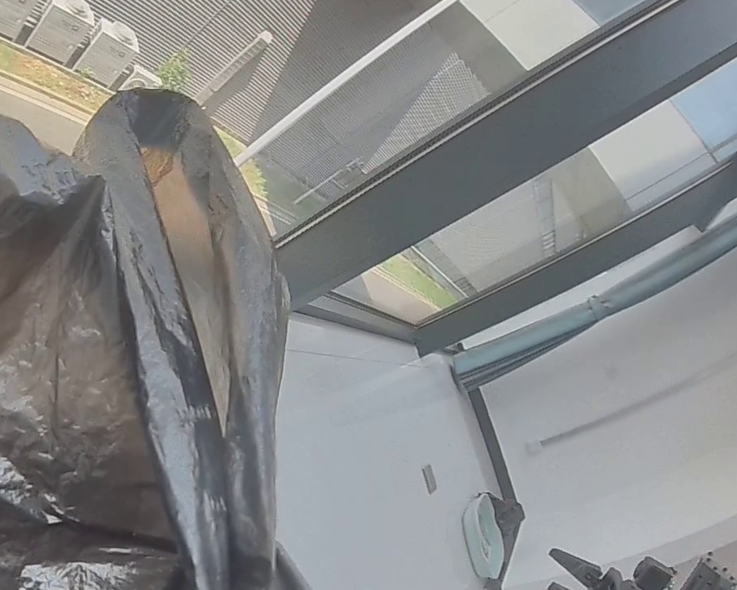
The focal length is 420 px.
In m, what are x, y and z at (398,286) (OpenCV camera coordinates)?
(0.120, -0.035, 1.755)

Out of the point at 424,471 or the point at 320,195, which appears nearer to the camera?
the point at 320,195

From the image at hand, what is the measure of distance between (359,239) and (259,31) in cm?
52.5

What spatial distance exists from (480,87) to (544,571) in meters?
2.16

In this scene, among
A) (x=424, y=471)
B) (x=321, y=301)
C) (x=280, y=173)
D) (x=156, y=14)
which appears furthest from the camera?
(x=424, y=471)

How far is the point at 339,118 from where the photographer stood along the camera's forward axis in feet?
2.56

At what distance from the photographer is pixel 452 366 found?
10.150 ft

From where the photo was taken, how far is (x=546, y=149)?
0.86 m

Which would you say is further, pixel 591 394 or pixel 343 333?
pixel 591 394

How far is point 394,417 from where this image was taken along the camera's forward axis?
1.71 m

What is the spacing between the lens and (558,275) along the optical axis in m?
2.23

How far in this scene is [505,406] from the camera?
10.353 feet

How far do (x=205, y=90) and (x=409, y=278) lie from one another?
1.23m

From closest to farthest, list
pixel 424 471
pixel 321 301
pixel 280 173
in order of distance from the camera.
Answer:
pixel 280 173
pixel 321 301
pixel 424 471

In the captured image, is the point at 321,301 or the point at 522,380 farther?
the point at 522,380

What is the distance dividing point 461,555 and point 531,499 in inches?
52.92

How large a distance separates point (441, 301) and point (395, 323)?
0.27 meters

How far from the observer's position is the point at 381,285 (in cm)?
168.1

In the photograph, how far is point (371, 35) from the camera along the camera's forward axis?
0.64 m

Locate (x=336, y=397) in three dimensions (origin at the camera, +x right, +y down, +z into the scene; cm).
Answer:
(-9.3, 32.1, 133.2)

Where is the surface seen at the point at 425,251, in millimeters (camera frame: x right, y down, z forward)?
(205, -153, 1555)

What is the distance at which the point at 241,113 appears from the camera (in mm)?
666

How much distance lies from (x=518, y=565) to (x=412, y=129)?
2.25m
